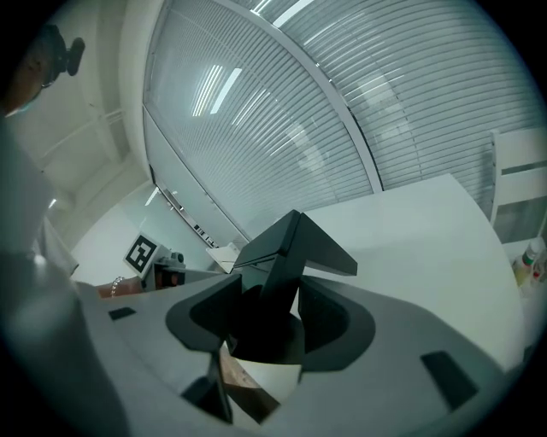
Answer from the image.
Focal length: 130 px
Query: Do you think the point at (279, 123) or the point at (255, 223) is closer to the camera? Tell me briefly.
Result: The point at (279, 123) is in front.
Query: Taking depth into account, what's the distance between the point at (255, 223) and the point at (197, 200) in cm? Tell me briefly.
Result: The distance is about 75 centimetres.
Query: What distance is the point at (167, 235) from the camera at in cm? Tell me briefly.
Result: I'd estimate 218 centimetres.
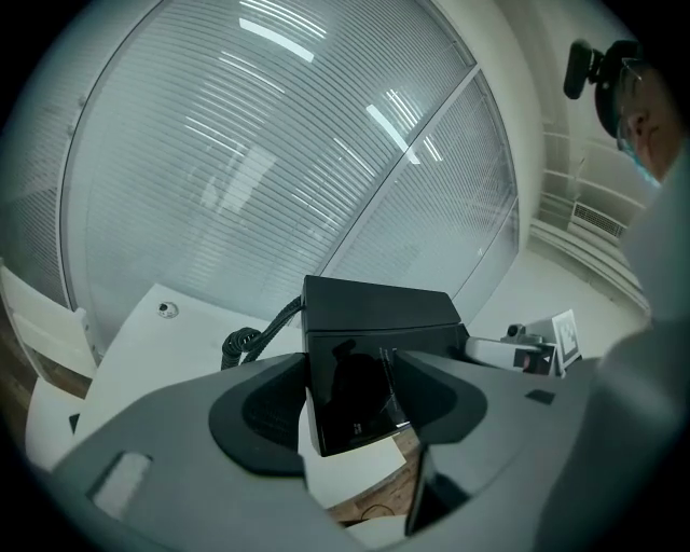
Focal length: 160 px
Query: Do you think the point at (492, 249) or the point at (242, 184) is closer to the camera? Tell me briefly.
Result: The point at (242, 184) is in front.
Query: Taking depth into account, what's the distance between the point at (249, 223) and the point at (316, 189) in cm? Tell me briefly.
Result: The distance is about 23 centimetres.
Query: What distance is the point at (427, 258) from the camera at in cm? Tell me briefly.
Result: I'd estimate 80 centimetres.
